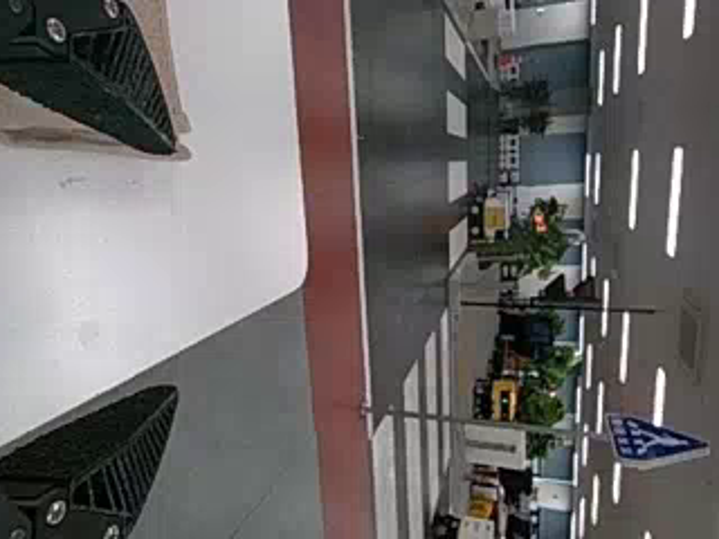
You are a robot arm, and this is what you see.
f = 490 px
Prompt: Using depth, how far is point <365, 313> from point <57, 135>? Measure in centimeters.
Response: Around 313 cm.

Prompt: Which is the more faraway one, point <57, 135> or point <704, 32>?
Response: Point <704, 32>.

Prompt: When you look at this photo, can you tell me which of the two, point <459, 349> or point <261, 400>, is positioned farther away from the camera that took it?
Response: Point <459, 349>.

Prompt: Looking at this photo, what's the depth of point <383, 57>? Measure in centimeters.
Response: Around 374 cm.

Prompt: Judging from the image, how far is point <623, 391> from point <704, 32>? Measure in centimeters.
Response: Around 589 cm.

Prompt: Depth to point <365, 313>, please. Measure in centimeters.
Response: Around 339 cm.

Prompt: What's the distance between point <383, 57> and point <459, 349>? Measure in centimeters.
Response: Around 512 cm.

